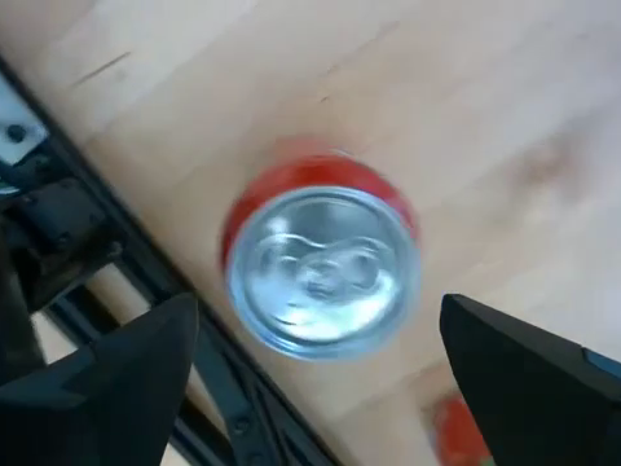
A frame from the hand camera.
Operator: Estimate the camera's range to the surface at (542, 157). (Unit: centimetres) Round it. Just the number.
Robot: 24
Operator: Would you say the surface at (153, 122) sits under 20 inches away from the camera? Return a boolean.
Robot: True
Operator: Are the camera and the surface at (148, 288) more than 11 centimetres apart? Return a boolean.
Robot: True
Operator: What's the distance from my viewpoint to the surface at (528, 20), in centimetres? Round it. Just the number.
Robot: 22
